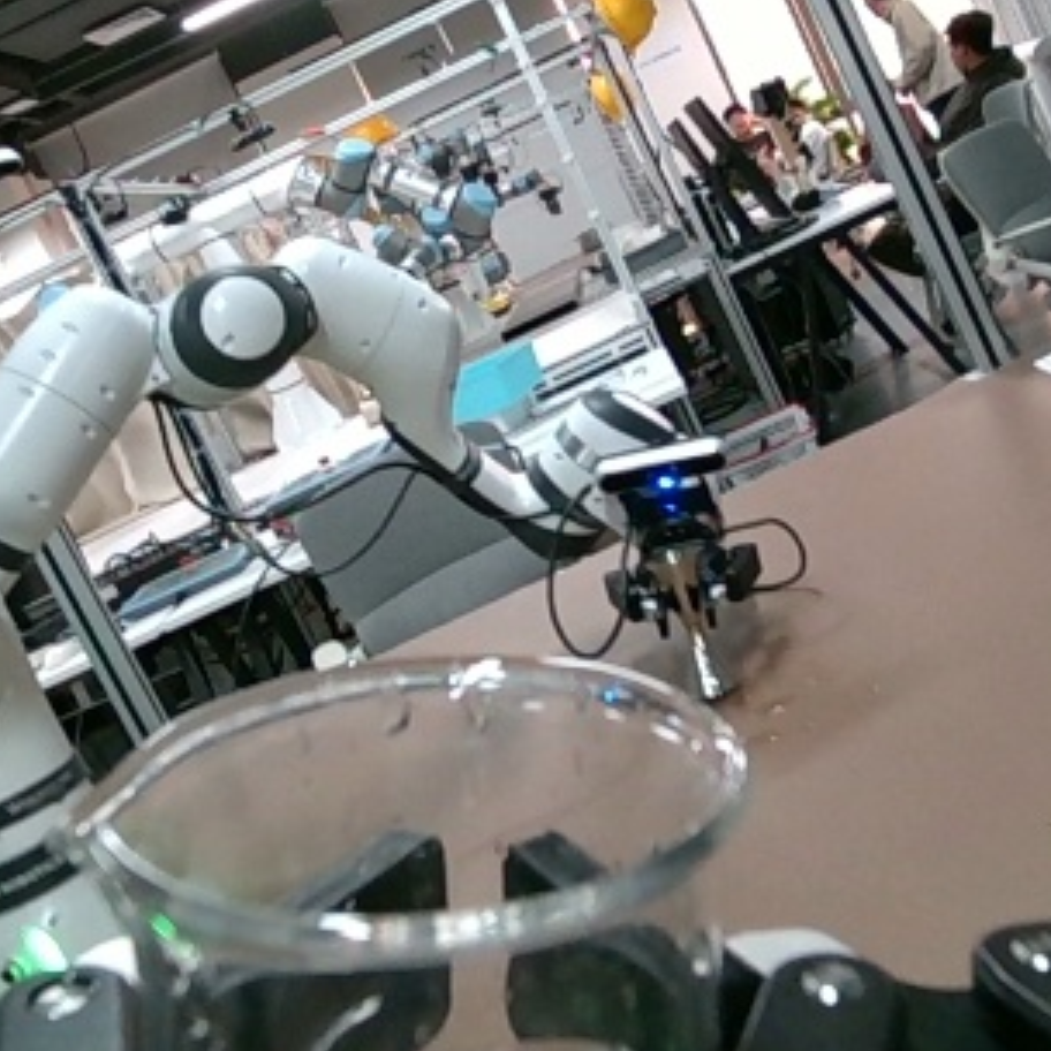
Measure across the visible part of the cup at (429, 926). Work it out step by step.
Actual size ≈ 4.6 cm
Endpoints: (129, 926), (710, 926)
Size in the image = 710 − 129 = 581 px
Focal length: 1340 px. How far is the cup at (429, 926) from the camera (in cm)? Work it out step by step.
Distance from the camera = focal length × actual size ÷ size in the image = 1340 × 4.6 ÷ 581 = 10.6 cm
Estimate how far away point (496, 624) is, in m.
1.576
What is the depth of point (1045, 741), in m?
0.807
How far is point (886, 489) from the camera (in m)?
1.402
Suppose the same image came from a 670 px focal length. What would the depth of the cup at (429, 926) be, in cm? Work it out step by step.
Distance from the camera = focal length × actual size ÷ size in the image = 670 × 4.6 ÷ 581 = 5.3 cm
